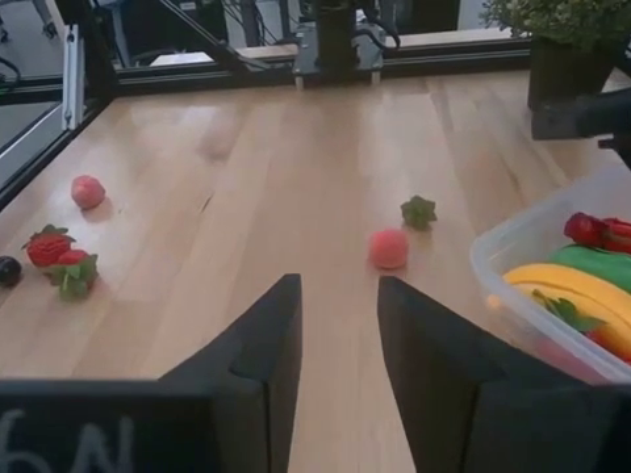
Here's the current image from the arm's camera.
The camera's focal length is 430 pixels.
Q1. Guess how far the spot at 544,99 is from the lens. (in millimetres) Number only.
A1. 474

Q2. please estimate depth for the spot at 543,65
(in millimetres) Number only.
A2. 452

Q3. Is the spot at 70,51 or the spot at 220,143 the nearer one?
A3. spot at 220,143

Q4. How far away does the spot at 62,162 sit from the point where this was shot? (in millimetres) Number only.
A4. 508

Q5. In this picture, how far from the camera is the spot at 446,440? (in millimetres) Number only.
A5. 71

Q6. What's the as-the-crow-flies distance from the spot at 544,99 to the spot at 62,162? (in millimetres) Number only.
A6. 571

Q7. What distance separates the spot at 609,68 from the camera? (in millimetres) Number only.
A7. 442

